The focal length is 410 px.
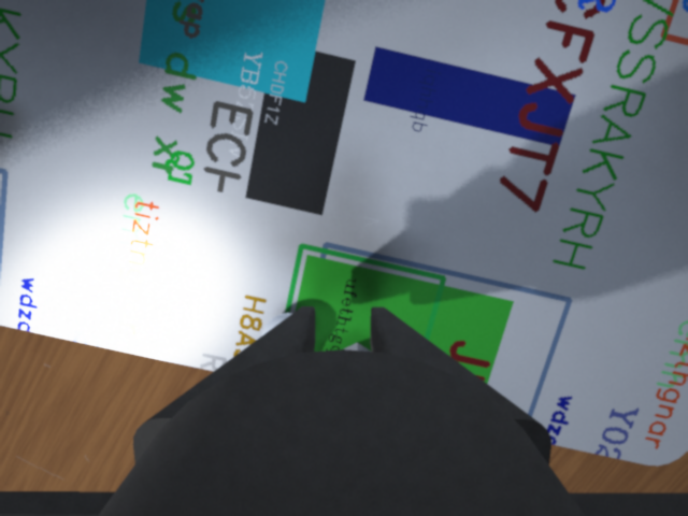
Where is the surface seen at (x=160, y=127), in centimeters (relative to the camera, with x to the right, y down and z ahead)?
(-8.2, -5.8, 18.1)

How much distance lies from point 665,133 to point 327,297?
16.8 centimetres

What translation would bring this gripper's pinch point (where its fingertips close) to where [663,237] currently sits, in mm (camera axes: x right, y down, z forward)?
(148, -37, 19)

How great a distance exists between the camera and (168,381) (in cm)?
20.6

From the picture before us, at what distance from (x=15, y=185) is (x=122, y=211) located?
50 mm

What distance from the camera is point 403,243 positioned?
7.46 inches

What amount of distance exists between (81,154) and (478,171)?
0.592 ft

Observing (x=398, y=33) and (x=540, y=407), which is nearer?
(x=398, y=33)

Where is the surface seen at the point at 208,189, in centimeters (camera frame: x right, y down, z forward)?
(-6.2, -3.1, 18.6)

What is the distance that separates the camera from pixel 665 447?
0.207m

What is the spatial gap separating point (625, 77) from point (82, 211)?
25.0cm

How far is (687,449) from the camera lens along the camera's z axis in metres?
0.207

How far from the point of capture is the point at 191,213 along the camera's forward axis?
0.188m

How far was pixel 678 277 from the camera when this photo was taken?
191mm

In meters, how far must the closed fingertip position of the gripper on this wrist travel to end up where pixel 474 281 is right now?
0.069

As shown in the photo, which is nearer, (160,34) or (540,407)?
(160,34)

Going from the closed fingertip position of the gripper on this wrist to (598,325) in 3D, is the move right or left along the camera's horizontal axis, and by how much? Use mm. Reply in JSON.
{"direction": "right", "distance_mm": 123}

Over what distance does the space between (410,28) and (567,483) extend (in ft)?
0.778

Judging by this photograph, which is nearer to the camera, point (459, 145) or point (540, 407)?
point (459, 145)

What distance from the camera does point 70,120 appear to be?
0.182 metres

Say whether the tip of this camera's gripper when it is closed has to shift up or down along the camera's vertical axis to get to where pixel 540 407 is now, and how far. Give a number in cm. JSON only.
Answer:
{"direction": "down", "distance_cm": 4.8}

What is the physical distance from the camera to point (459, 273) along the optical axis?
0.629ft

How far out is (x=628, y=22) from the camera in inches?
6.72

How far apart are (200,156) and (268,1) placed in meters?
0.072

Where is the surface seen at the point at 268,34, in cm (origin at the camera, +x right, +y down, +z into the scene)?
(-3.2, -9.6, 17.4)
